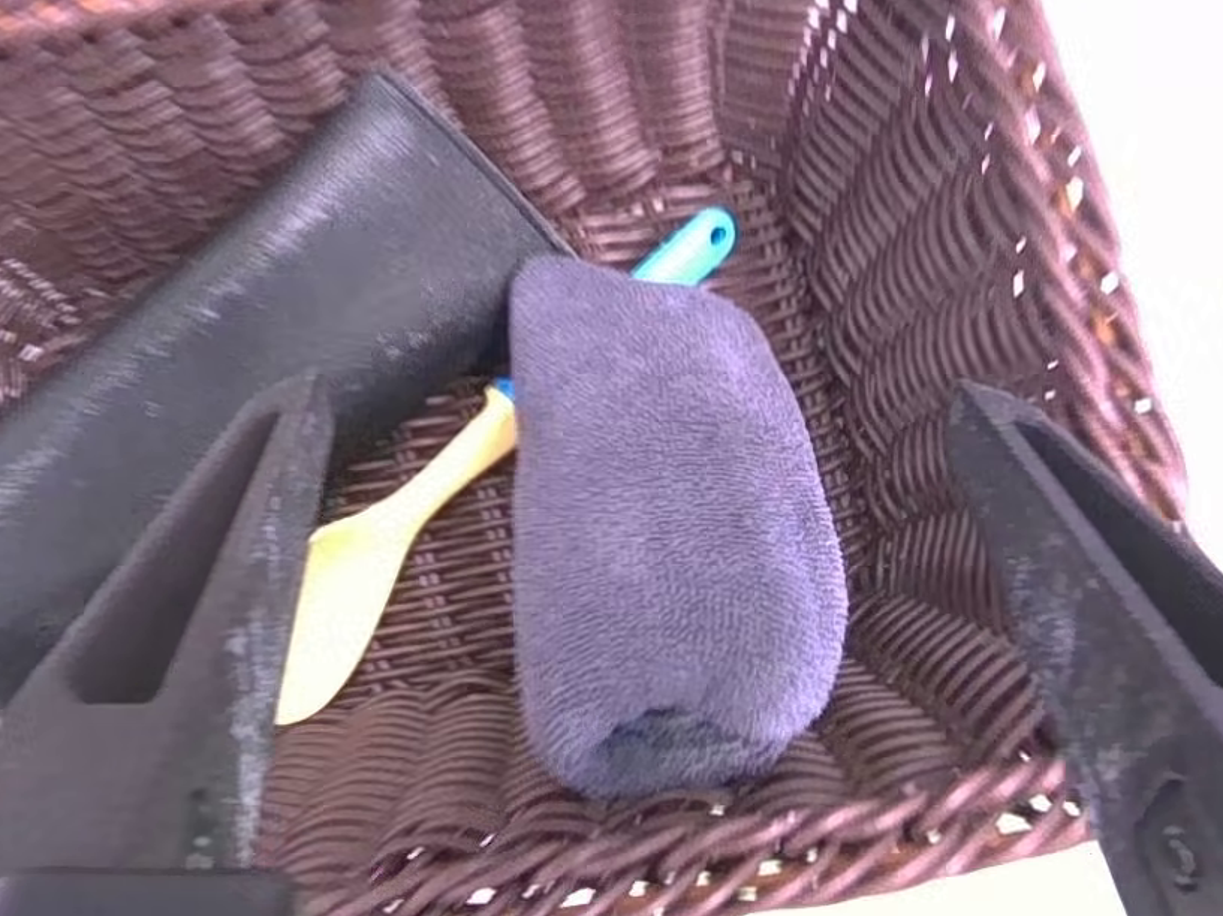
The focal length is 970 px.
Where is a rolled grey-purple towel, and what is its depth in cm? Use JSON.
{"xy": [669, 539], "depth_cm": 18.2}
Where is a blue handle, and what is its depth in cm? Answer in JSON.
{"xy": [689, 249], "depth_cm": 26.2}
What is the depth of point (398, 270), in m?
0.226
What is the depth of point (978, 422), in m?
0.119
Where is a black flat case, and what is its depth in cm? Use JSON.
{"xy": [204, 373], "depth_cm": 21.8}
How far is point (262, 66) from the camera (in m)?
0.215
